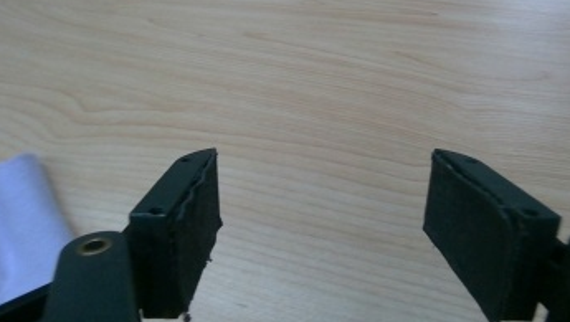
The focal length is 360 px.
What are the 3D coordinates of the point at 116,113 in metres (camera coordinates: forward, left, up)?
(0.233, 0.109, 0.031)

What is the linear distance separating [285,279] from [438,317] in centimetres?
6.4

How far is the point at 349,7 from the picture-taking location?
0.29m

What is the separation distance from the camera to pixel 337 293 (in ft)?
0.50

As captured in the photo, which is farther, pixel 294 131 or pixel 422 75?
pixel 422 75

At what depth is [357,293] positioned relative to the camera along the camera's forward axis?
0.15 m

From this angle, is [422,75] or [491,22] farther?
[491,22]

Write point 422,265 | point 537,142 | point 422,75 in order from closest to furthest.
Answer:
1. point 422,265
2. point 537,142
3. point 422,75

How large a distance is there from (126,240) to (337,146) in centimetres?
14.7

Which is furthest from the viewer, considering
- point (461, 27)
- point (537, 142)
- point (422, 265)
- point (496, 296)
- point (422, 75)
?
point (461, 27)

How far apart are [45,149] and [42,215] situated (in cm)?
6.5

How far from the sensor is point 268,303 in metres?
0.15

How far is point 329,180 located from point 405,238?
4.7 cm

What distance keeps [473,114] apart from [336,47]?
10.5cm

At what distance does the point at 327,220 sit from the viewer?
173 mm

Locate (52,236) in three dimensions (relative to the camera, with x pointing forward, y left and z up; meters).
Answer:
(0.169, 0.108, -0.035)

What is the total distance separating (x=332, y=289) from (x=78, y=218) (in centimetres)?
13.2

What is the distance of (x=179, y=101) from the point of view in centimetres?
23.5

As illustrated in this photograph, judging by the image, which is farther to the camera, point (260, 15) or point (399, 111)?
point (260, 15)

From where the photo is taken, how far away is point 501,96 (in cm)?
21.5

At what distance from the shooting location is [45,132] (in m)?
0.23

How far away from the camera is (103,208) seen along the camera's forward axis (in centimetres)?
18.8

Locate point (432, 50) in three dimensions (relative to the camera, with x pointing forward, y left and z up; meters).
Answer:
(0.248, -0.104, 0.078)
